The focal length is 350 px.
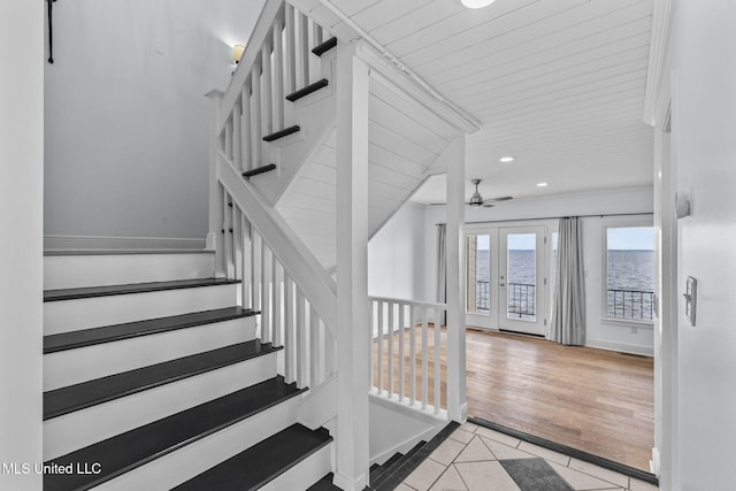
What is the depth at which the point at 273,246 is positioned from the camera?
6.52 ft

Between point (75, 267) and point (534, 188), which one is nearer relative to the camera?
point (75, 267)

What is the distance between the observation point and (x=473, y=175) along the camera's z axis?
163 inches

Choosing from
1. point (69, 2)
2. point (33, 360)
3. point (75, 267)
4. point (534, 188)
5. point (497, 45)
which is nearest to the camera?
point (33, 360)

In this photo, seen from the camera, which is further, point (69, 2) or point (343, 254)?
point (69, 2)

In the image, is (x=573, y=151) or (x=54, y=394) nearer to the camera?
(x=54, y=394)

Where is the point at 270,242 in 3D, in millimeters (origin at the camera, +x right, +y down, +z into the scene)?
(-554, -20, 2002)

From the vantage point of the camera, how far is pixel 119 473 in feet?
3.87

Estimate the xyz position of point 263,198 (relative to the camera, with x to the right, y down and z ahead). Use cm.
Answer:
(-64, -29, 215)

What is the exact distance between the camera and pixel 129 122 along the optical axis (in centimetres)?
285

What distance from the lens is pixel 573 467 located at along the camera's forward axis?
6.52ft

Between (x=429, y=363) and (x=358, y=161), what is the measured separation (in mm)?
3656

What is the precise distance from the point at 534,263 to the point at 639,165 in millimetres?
2775

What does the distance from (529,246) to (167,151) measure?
5.67 metres

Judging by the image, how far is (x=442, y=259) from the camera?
23.0 ft

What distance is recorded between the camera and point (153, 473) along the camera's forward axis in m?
1.27

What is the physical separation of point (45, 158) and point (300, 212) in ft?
6.05

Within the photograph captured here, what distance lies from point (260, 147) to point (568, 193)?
5265mm

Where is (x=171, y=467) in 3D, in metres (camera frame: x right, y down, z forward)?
(-0.74, 0.84, 1.33)

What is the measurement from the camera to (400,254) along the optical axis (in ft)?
22.1

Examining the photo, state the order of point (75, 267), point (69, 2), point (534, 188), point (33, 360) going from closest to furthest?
point (33, 360), point (75, 267), point (69, 2), point (534, 188)

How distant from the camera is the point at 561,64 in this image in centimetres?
171

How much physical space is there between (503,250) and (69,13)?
6354 millimetres
